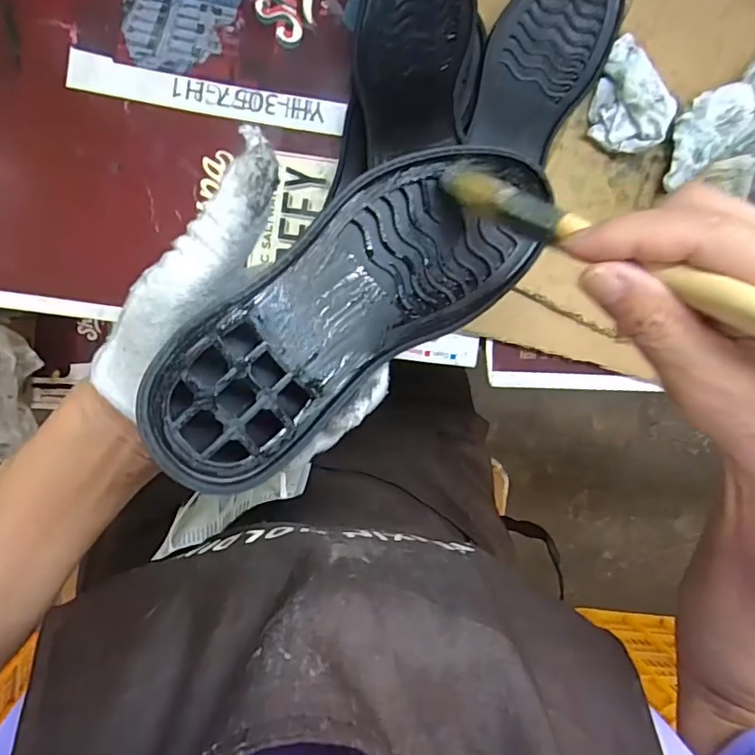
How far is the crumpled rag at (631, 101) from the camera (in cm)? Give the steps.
Endpoints: (630, 33), (630, 154)
True span ~ 8.1 cm
Apparent span = 154 - 33 = 121 px
Focal length ~ 530 px
Depth = focal length * true span / apparent span = 530 * 8.1 / 121 = 35.5 cm
